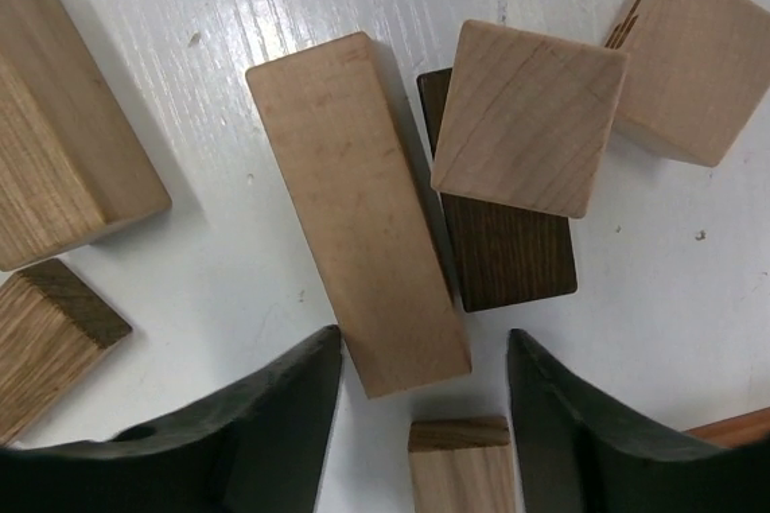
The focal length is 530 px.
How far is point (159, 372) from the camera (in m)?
0.159
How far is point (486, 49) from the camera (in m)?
0.091
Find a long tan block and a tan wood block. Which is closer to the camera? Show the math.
Long tan block: at (462, 467), depth ~ 15.0 cm
Tan wood block: at (533, 97), depth ~ 9.3 cm
Comparison: 9.3 < 15.0
Closer to the camera: tan wood block
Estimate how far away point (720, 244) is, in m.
0.145
